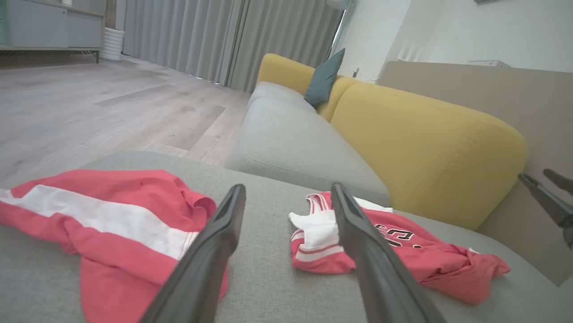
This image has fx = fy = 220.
Q1. Could you estimate how far the spot at (210,112) is from the camera in feet?
A1. 6.6

Q2. depth from camera for the spot at (334,133)
(in feet)
A2. 4.0

Q3. Could you tell me how far apart the spot at (64,95) and the spot at (149,153) really are in feet?
A3. 5.1

Q4. What's the straight distance from the spot at (184,57) over to the spot at (400,199) in feet?
A4. 12.3

Q5. Need the camera-distance difference: the spot at (368,67) minus the spot at (400,199). (in feet)
A5. 4.1

Q6. Depth reading at the spot at (149,153) in feet?
A6. 1.5

Q7. What's the straight distance from the spot at (368,67) over to the spot at (334,133) in feet?
A7. 4.0

